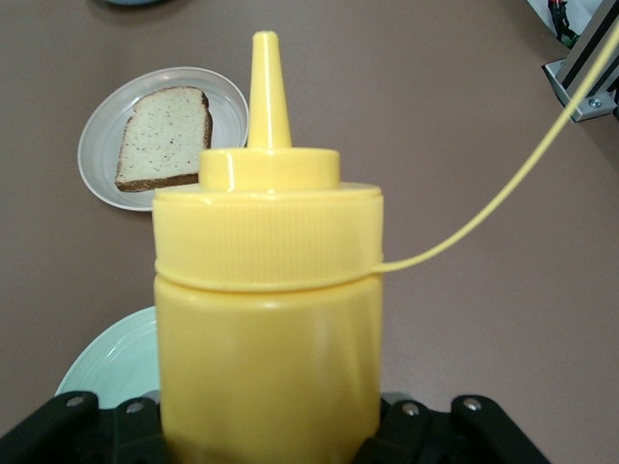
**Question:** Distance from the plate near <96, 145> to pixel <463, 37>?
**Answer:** Approximately 46.3 cm.

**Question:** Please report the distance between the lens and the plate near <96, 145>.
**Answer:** Approximately 42.9 cm.

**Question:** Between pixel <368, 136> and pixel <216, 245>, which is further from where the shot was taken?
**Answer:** Pixel <368, 136>.

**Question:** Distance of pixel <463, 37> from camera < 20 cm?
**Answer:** No.

